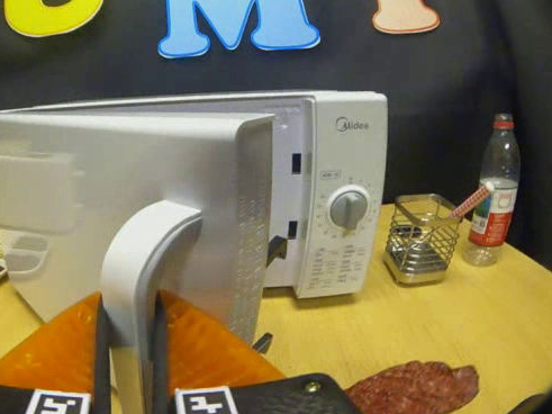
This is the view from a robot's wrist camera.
The depth at point (x=286, y=66) is 691mm.
The depth at the door handle at (x=144, y=269) is 110mm.
The camera's distance to point (x=6, y=308) comes out to 305mm.
